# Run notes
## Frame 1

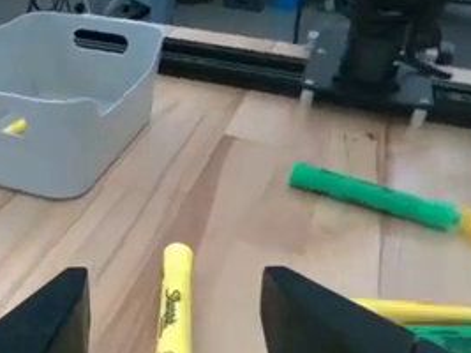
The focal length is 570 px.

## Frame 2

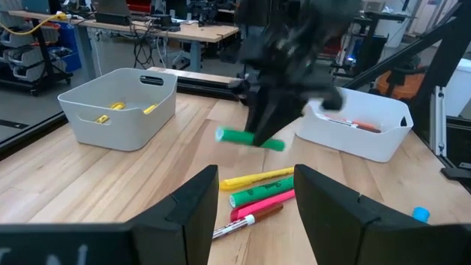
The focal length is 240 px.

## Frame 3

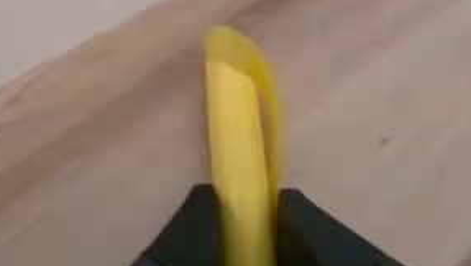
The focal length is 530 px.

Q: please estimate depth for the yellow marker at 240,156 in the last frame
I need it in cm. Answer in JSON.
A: {"result_cm": 10.0}
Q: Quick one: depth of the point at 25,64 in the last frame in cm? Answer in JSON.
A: {"result_cm": 11.2}
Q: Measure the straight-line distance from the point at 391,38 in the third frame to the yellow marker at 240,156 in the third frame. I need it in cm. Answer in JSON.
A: {"result_cm": 5.5}
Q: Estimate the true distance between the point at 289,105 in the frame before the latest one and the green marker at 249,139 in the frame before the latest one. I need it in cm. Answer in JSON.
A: {"result_cm": 6.9}
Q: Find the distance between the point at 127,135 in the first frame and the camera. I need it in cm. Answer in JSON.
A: {"result_cm": 47.6}
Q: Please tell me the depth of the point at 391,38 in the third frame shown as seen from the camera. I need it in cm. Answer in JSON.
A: {"result_cm": 13.1}
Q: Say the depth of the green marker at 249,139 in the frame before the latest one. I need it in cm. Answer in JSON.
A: {"result_cm": 31.9}
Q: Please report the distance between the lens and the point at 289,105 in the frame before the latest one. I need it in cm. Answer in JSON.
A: {"result_cm": 32.2}
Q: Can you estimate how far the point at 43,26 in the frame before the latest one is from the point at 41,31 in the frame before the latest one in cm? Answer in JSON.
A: {"result_cm": 12.2}
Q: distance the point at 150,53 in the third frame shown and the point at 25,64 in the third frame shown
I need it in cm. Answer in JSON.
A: {"result_cm": 2.7}
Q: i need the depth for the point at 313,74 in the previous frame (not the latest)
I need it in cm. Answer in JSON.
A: {"result_cm": 28.2}
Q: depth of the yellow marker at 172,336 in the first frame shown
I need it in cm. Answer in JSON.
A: {"result_cm": 28.7}
